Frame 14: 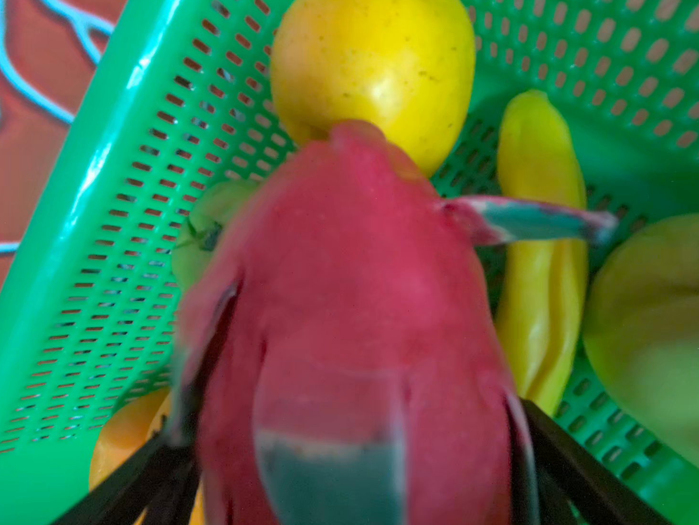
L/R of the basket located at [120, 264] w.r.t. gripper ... left
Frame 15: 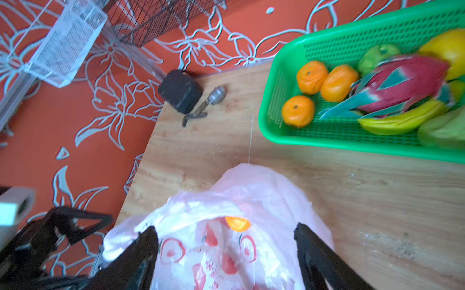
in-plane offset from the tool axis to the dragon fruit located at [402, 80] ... right: 28.1cm / up: 5.1cm
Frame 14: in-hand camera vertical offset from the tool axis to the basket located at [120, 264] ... up: 0.8cm
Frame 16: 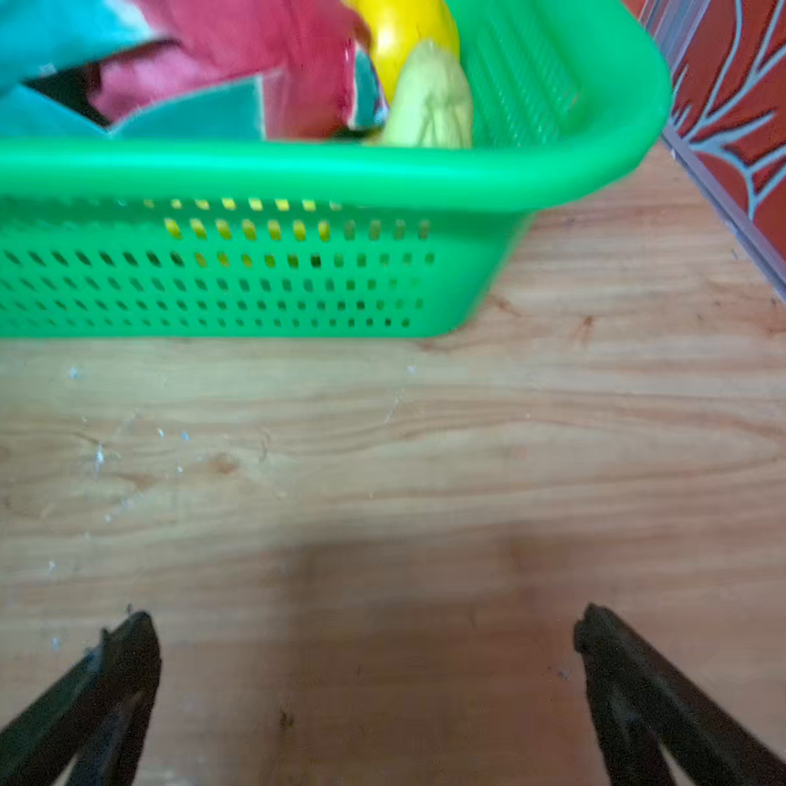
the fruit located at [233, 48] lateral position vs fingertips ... left: 4.8cm
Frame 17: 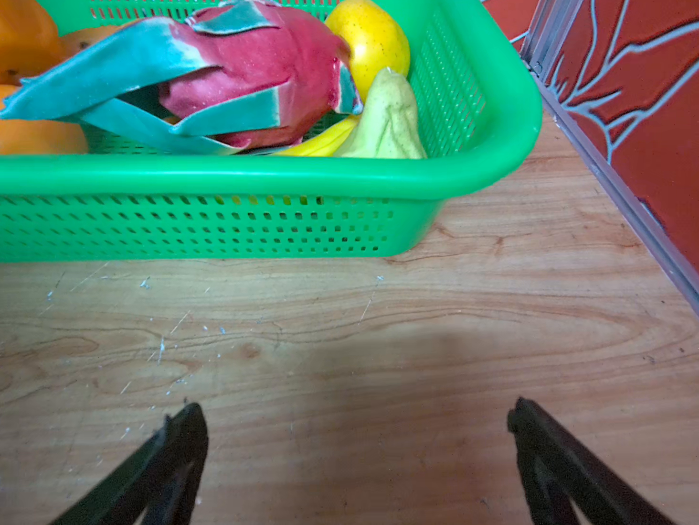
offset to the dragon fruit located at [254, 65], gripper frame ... left: 5.6cm / up: 8.5cm / forward: 13.6cm
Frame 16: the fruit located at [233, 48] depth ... 16.1cm
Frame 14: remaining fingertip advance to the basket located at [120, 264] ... 6.8cm
